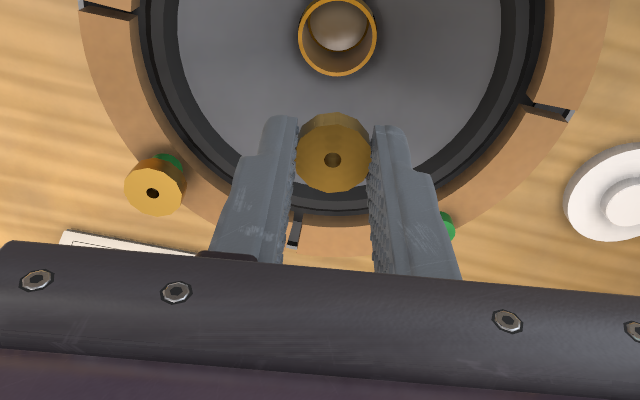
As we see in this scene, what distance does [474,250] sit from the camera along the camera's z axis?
38.4cm

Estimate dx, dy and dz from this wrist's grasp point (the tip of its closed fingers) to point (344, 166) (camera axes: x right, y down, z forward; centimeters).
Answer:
(0.4, 0.7, -0.7)

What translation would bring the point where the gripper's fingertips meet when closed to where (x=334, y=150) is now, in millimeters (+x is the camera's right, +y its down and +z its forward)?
(0, 2, -10)

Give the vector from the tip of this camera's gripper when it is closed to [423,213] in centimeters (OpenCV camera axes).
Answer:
(2.1, 2.2, -4.6)

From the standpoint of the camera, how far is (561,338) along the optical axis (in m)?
0.07

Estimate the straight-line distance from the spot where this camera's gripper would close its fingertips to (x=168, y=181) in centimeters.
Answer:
8.4

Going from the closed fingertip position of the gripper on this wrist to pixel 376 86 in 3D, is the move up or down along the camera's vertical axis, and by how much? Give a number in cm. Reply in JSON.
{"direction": "up", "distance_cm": 3.9}

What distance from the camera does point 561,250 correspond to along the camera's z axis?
0.38 m

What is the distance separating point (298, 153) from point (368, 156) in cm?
2.3

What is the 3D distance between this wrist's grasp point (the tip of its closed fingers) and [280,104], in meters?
0.09

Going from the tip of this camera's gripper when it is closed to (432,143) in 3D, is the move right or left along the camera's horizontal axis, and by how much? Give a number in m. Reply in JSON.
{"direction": "right", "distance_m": 0.051}

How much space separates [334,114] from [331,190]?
26 millimetres

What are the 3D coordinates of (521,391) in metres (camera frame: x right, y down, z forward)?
(0.028, 0.026, 0.065)

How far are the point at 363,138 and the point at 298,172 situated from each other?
0.081 feet

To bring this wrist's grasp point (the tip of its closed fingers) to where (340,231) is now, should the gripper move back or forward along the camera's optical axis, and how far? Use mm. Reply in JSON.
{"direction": "forward", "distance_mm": 83}

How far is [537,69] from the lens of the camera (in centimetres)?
20.2

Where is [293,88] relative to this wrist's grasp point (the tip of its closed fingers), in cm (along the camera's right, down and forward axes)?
(-1.8, -3.9, 8.0)

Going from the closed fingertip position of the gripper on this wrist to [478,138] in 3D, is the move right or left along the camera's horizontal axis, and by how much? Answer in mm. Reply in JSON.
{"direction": "right", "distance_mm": 70}

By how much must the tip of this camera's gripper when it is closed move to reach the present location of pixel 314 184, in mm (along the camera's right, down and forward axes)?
(-6, 13, -2)

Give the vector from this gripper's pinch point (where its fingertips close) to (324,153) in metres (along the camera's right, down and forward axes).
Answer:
(-0.003, 0.003, -0.009)
